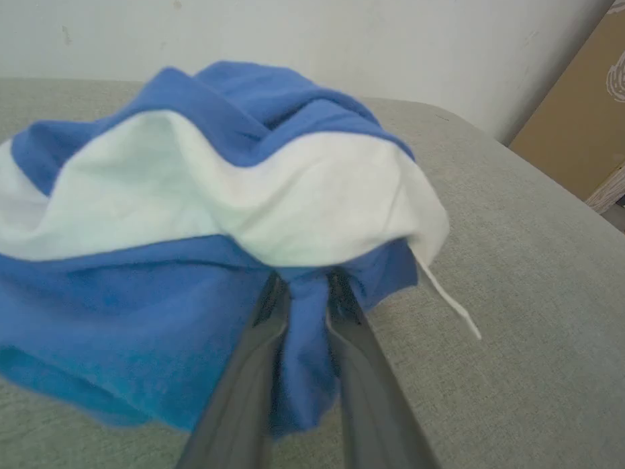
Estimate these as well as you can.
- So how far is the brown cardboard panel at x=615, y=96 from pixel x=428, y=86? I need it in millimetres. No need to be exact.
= 439
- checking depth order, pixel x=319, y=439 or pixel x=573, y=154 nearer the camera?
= pixel x=319, y=439
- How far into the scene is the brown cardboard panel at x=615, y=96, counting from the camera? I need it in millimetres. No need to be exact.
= 710
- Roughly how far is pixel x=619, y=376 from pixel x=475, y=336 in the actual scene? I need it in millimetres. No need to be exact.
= 111
